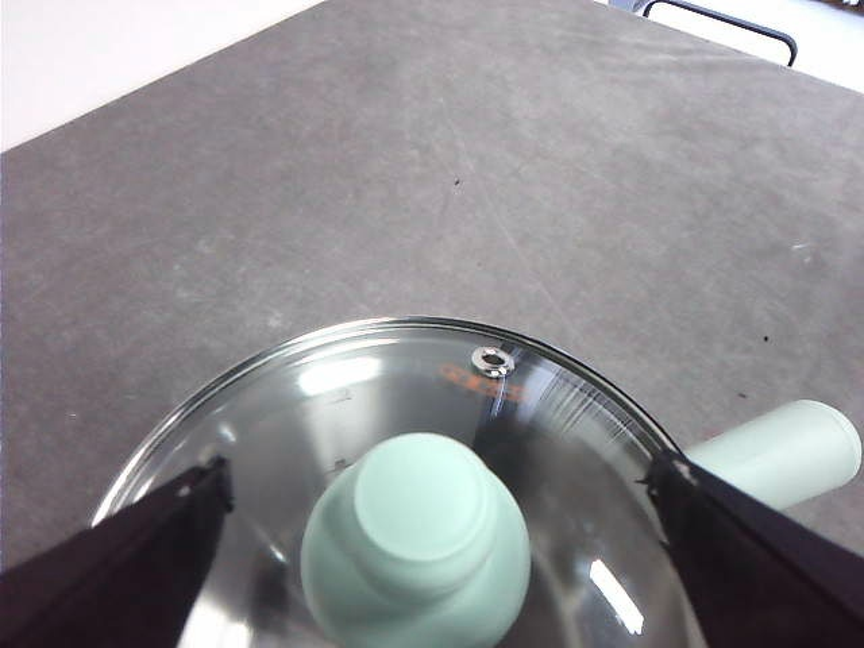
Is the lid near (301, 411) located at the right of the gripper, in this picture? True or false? False
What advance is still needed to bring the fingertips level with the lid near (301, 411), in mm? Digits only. 39
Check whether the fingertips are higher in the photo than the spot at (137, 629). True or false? True
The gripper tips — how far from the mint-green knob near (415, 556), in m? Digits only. 0.019
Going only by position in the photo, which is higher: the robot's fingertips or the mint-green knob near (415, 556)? The robot's fingertips
